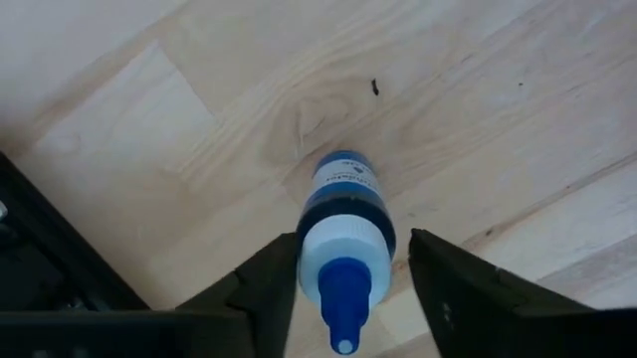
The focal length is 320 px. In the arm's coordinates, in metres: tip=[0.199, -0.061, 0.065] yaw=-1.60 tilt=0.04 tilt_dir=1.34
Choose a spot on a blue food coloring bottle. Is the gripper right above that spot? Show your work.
Blue food coloring bottle: pixel (344, 234)
Where the gripper would land: (351, 238)
Error right in the image ≈ -0.002 m
Error up in the image ≈ 0.008 m
Image right, in the arm's axes = (cos(yaw), sin(yaw)) = (cos(-1.60), sin(-1.60)) = (-0.029, -1.000)
Image up, in the arm's axes = (-sin(yaw), cos(yaw)) = (1.000, -0.029)
Move = error right · image right + error up · image up = -0.002 · (-0.029, -1.000) + 0.008 · (1.000, -0.029) = (0.008, 0.002) m
Target = tip + move = (0.199, -0.061) + (0.008, 0.002) = (0.207, -0.059) m
Distance to move = √(0.008² + 0.002²) = 0.008 m
Lined up (within 0.02 m)? 0.008 < 0.02, so yes
